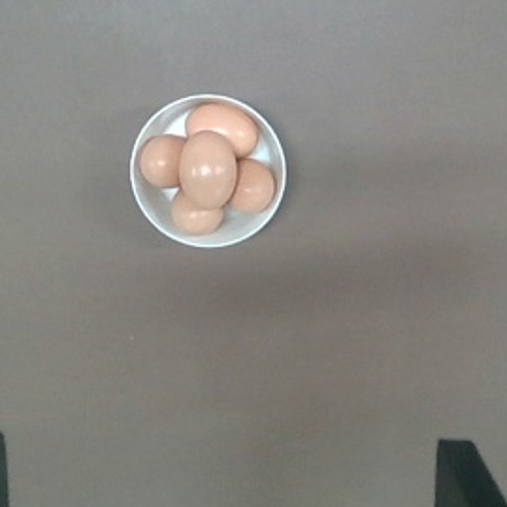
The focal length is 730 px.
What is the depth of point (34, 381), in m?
0.644
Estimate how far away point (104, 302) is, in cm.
62.9
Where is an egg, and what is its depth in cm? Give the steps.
Location: (223, 119)
Endpoints: (191, 113), (257, 141)
Size in the image = √((257 − 191)² + (141 − 113)²) = 72 px
True size ≈ 5.4 cm
Distance from the camera = focal length × true size ÷ size in the image = 730 × 5.4 ÷ 72 = 54.8 cm
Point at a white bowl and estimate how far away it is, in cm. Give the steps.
Location: (240, 225)
Endpoints: (130, 171), (285, 171)
Size in the image = 285 − 130 = 155 px
True size ≈ 11.9 cm
Distance from the camera = focal length × true size ÷ size in the image = 730 × 11.9 ÷ 155 = 56.0 cm
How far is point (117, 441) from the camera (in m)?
0.656
